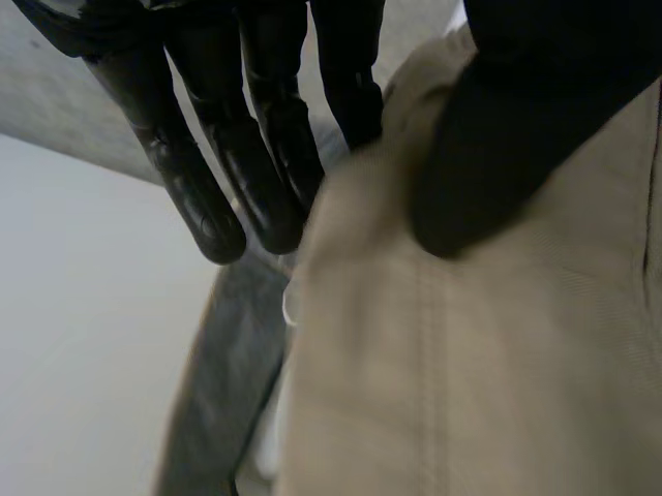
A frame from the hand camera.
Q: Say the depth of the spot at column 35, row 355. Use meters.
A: It's 0.487 meters away.
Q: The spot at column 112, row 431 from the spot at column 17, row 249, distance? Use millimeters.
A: Roughly 255 millimeters.
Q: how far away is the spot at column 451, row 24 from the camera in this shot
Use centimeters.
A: It's 53.1 centimeters away.
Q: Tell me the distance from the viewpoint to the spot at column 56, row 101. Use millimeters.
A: Approximately 514 millimeters.
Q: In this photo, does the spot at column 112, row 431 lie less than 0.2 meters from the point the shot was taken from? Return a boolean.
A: false
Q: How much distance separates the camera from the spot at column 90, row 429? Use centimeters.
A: 48.6 centimeters or so.
